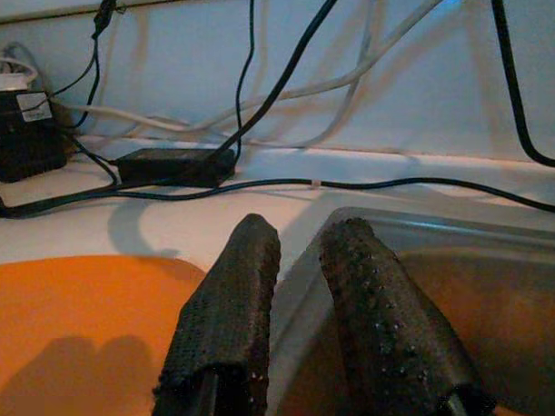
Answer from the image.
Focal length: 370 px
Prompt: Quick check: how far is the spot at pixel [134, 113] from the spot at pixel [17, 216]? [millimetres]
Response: 186 mm

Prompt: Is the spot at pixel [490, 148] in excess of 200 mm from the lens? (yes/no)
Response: Yes

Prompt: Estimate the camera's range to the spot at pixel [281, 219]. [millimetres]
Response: 323 mm

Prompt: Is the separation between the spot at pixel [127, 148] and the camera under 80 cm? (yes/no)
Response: Yes

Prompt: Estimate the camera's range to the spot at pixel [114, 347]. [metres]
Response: 0.183 m

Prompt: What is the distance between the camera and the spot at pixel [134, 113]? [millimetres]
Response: 464 mm

